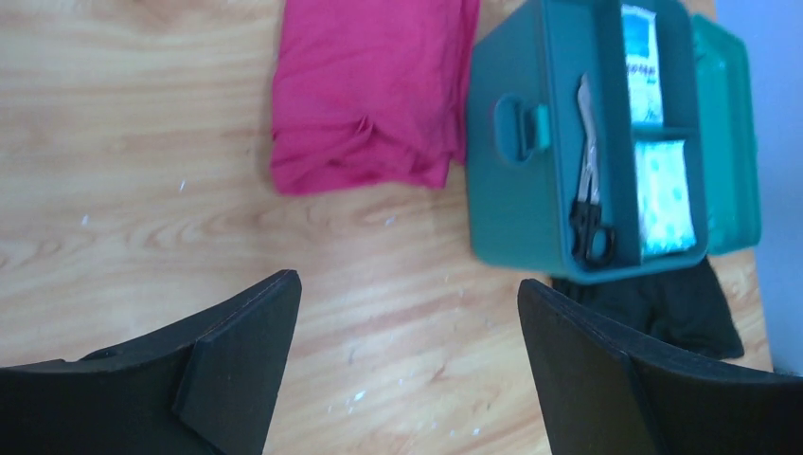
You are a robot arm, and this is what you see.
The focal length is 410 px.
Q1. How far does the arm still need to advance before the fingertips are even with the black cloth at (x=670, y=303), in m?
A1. 0.14 m

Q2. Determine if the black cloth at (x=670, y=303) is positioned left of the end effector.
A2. no

